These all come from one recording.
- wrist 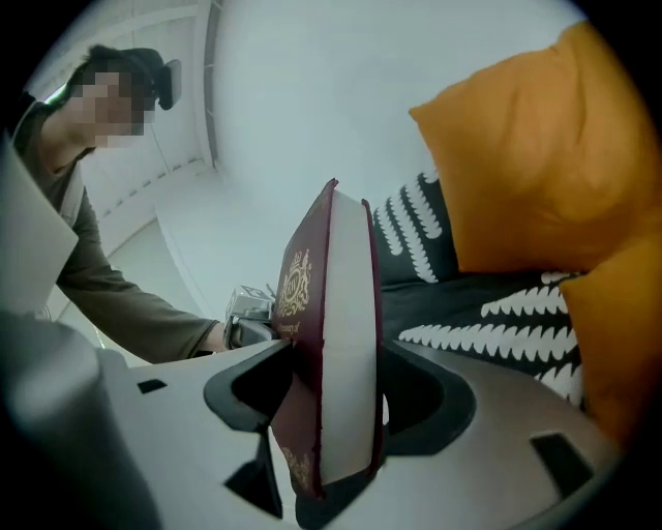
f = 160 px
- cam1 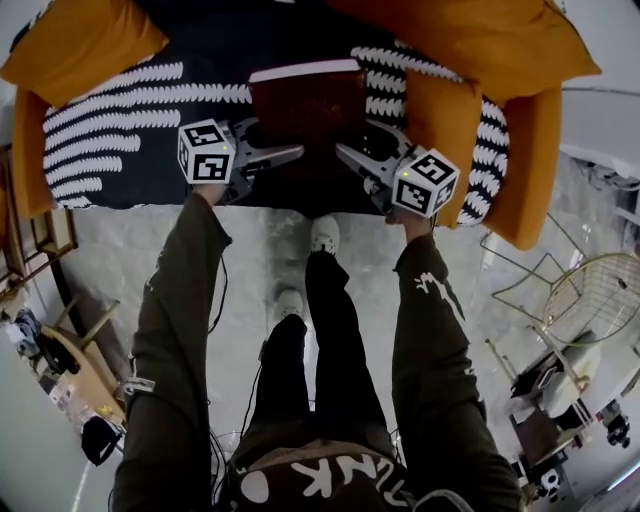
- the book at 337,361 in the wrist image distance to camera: 73 mm
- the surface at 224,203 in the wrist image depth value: 1581 mm
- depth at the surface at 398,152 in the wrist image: 403 mm
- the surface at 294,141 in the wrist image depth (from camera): 696 mm
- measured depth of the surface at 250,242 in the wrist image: 1625 mm
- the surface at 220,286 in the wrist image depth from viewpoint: 1381 mm
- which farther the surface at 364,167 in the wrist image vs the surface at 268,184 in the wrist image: the surface at 268,184 in the wrist image
